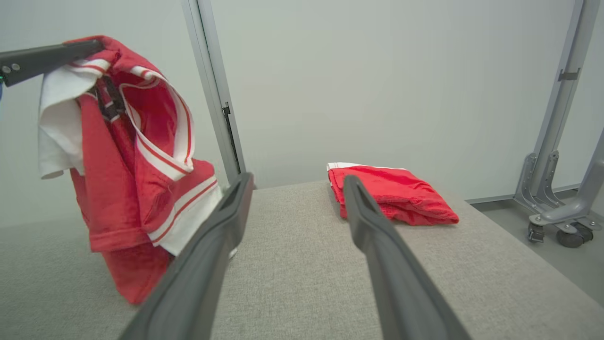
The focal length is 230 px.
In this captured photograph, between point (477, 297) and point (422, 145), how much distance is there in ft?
1.969

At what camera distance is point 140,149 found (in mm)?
206

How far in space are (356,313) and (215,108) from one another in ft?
1.972

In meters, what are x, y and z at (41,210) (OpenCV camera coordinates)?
(-0.859, 0.147, 0.727)

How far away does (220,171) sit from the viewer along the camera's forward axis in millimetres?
717

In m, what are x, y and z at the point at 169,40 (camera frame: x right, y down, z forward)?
(-0.323, -0.313, 0.565)

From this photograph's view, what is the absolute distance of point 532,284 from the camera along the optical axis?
21.5cm

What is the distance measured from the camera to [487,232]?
0.290 m

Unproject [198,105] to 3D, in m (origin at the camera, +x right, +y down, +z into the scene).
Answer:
(-0.279, -0.169, 0.634)

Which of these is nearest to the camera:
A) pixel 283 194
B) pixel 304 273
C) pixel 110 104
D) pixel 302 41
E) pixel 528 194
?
pixel 110 104

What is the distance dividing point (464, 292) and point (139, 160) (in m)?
0.330

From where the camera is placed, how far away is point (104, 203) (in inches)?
7.68

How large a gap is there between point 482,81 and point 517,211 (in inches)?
19.38

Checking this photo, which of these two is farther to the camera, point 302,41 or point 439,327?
point 302,41

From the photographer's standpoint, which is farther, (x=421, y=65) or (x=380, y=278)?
(x=421, y=65)

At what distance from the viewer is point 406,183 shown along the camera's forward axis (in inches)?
14.57

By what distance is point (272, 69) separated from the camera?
24.02 inches

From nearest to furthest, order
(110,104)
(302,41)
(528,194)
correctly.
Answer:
(110,104), (302,41), (528,194)

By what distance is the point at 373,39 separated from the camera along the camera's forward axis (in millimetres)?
598

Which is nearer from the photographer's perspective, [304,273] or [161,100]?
[161,100]

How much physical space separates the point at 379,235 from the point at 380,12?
26.44 inches

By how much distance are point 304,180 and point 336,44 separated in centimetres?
40.5

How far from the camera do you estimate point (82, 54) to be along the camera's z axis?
19.7 cm
